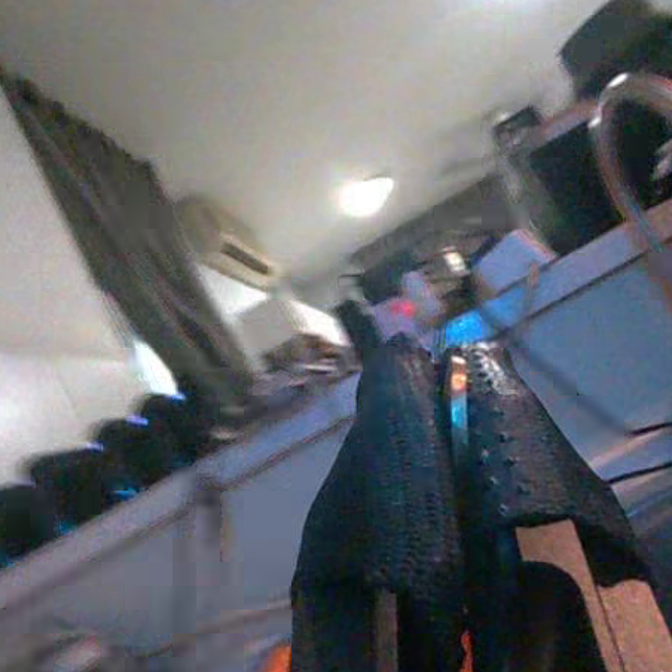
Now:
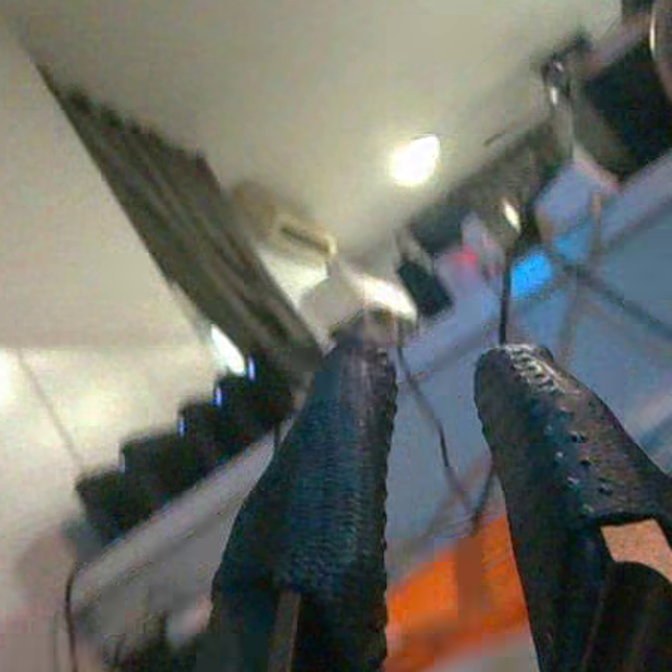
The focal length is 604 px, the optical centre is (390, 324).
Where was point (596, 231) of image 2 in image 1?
[529, 297]
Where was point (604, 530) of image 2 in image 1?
on the gripper
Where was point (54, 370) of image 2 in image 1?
out of view
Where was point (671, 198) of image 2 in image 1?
[599, 275]
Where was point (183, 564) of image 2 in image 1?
[79, 593]
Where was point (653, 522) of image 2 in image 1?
on the gripper
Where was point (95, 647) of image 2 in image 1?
out of view
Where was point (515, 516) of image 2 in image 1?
on the gripper
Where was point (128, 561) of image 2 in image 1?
[18, 586]
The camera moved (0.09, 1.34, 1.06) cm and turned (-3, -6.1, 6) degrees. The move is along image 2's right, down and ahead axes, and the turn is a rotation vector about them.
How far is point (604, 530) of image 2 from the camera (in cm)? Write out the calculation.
Same point in image 1: it moves with the camera, so can't triangulate
Depth by eye ≈ 6.1 cm
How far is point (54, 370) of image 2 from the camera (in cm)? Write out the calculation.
Same point in image 1: out of view, so can't triangulate
Depth by eye ≈ 95.8 cm
